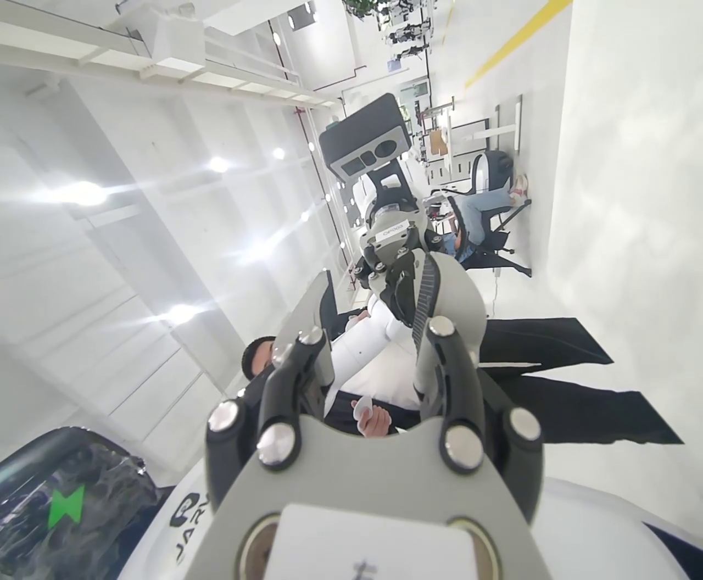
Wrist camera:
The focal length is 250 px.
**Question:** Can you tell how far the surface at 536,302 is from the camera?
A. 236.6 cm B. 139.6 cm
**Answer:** A

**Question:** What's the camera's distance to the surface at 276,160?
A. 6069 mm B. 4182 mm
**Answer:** A

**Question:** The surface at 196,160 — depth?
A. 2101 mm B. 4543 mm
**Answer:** B

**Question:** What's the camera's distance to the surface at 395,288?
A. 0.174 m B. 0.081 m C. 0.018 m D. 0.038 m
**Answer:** A

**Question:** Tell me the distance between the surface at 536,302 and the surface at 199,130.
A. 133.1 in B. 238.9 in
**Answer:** B

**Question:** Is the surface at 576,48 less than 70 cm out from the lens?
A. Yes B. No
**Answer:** A

